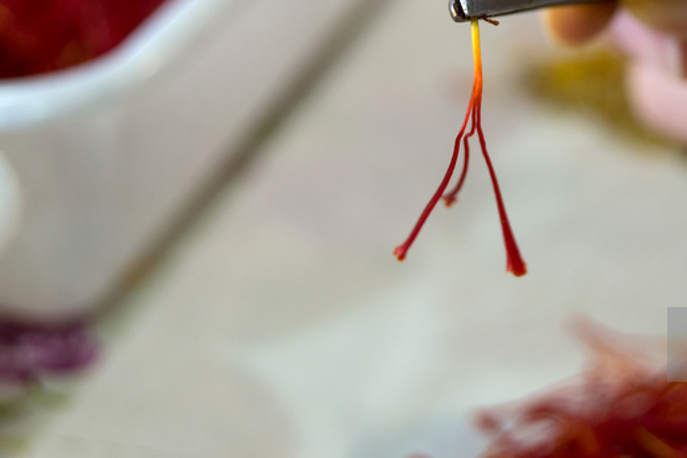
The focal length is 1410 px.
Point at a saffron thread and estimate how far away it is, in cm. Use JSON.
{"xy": [461, 179], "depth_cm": 19.5}
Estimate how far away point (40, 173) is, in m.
0.271
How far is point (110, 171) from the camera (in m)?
0.280
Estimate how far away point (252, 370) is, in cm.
28.9
